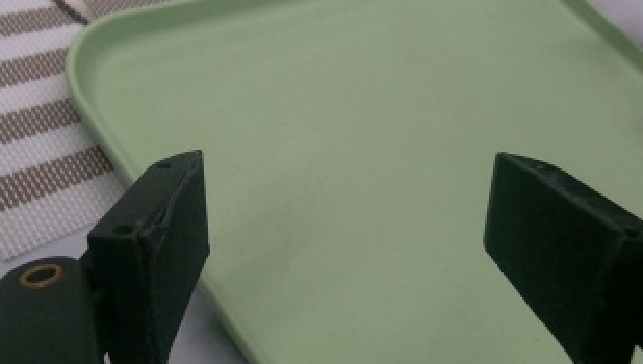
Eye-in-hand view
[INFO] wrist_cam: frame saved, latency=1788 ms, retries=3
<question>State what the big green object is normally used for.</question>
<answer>carrying or serving items</answer>
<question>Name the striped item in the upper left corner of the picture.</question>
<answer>a woven placemat</answer>
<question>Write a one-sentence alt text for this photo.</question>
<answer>Two dark gripper fingers are open above an empty light green tray beside a striped woven mat.</answer>
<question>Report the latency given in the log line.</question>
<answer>1788 ms</answer>
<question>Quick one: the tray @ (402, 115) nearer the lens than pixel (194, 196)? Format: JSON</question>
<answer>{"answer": false}</answer>
